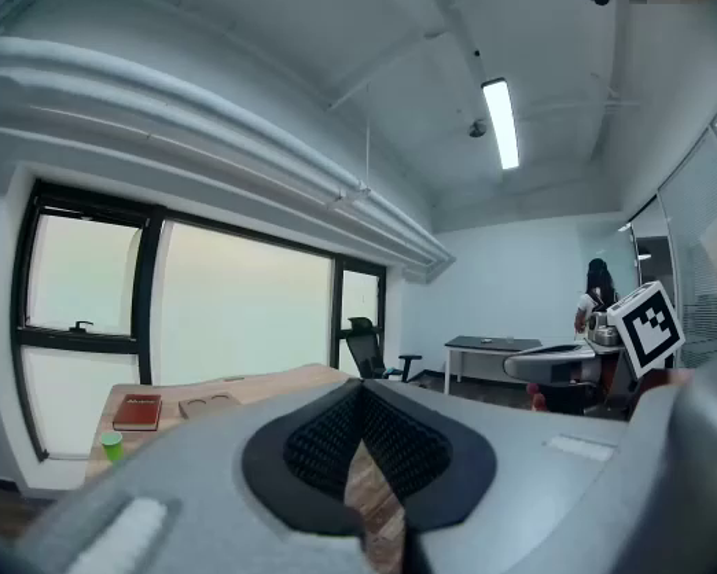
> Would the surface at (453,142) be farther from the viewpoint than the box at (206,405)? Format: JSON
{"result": true}
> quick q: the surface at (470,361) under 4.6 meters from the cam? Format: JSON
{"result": true}
